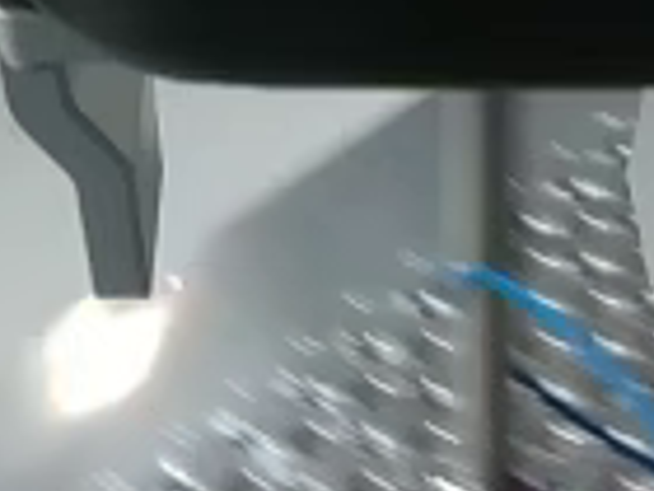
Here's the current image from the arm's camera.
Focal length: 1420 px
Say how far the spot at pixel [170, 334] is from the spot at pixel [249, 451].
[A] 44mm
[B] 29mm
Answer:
A
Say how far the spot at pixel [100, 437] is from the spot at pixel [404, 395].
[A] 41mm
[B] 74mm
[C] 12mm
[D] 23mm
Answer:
B
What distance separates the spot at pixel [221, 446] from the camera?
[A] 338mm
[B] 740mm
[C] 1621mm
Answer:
A
